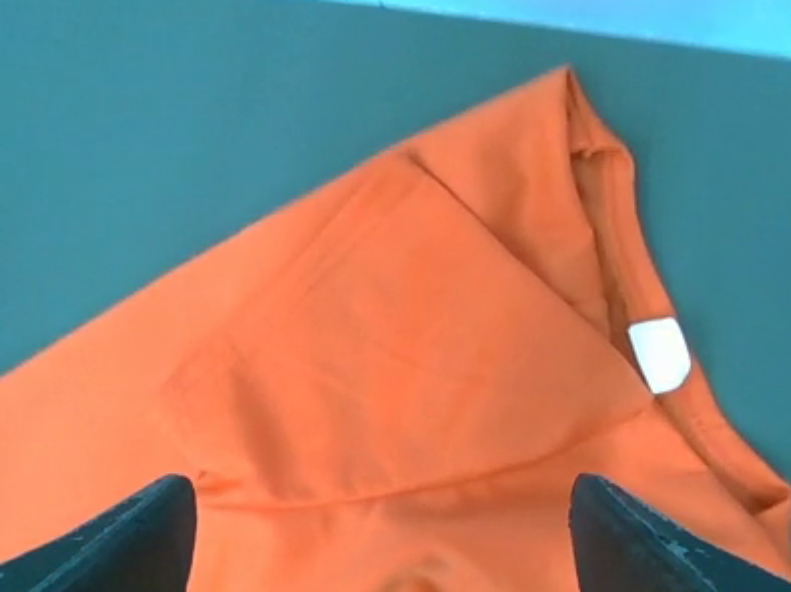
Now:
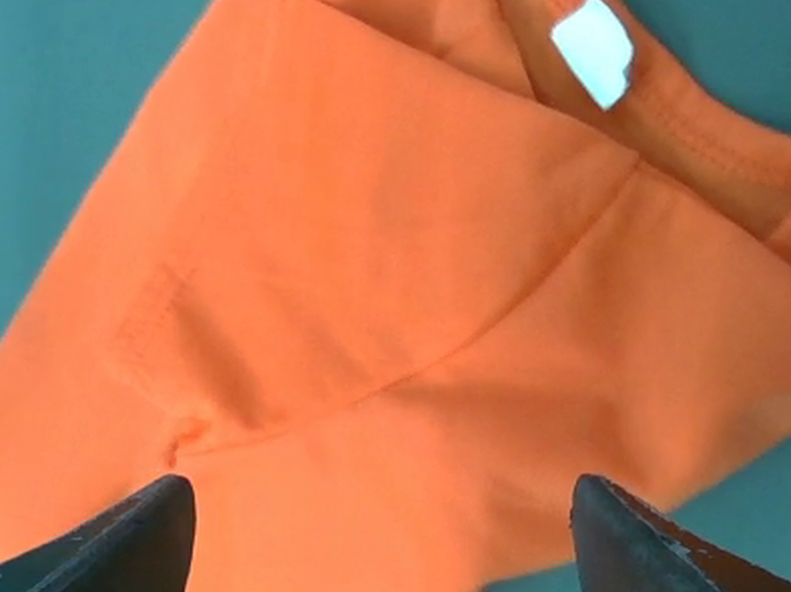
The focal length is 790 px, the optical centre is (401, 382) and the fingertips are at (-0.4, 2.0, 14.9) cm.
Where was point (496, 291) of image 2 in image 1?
[522, 449]
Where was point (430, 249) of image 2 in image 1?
[477, 402]
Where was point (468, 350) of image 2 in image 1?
[485, 485]
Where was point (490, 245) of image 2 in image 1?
[529, 415]
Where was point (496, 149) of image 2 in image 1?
[559, 351]
